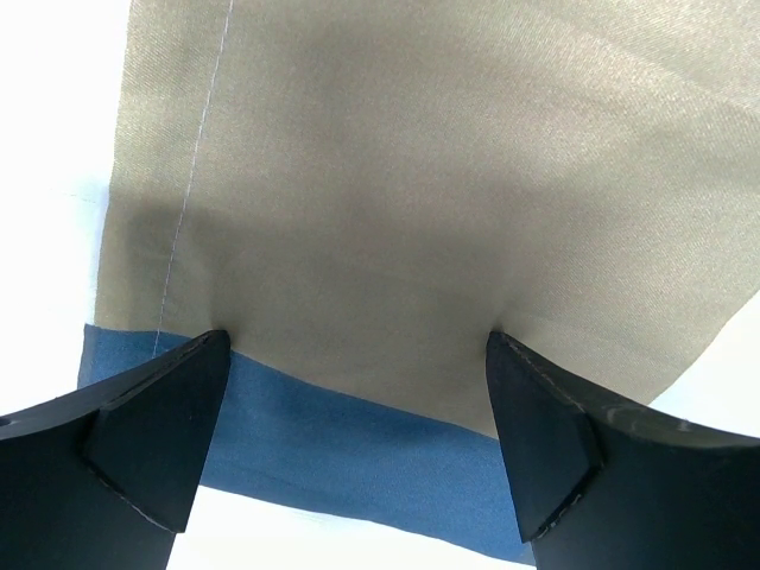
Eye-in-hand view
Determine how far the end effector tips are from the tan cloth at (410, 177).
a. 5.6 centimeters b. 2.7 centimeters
a.

